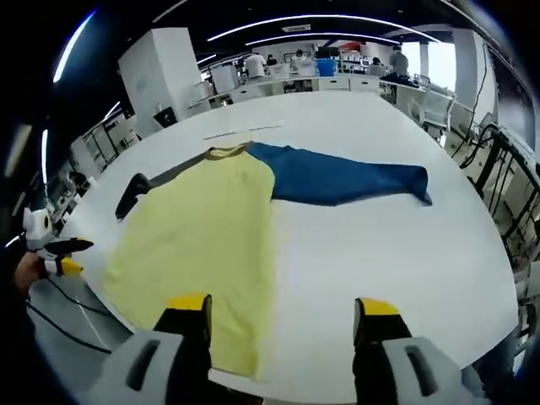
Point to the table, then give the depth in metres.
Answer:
(405, 253), 0.167 metres

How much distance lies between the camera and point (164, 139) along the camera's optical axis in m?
0.79

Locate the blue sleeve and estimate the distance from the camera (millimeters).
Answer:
(346, 181), 262 millimeters

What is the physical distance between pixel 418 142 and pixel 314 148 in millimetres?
290

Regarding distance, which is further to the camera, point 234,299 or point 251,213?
point 251,213

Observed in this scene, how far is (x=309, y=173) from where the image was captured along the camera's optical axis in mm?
292

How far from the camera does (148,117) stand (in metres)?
2.11

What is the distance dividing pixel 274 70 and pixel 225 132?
197.1 cm

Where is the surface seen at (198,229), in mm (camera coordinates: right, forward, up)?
(-126, 255, -20)

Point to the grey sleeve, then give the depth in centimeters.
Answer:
(139, 191), 40.0 centimeters

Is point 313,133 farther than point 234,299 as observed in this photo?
Yes

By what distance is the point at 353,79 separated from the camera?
1.59 m

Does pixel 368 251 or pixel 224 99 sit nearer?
pixel 368 251

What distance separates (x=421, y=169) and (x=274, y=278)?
0.27 m

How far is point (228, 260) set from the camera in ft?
0.68

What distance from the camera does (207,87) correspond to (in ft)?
6.51

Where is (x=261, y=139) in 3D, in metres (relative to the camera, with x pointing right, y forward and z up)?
(-0.048, 0.436, 0.201)

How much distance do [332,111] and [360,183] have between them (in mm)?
422

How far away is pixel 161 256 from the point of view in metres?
0.23

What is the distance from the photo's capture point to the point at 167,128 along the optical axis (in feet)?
3.52
